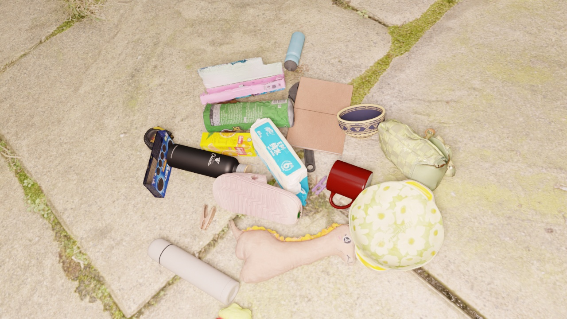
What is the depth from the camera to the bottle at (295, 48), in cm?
114.6
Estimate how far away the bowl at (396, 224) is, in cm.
84.3
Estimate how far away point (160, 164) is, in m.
1.00
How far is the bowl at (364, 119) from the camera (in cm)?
97.5
